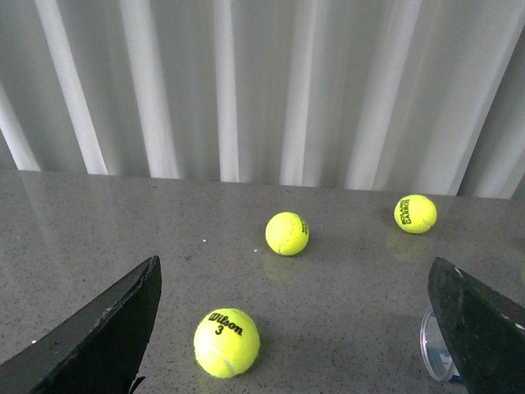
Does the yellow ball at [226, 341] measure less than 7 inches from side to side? yep
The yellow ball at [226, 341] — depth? roughly 324 millimetres
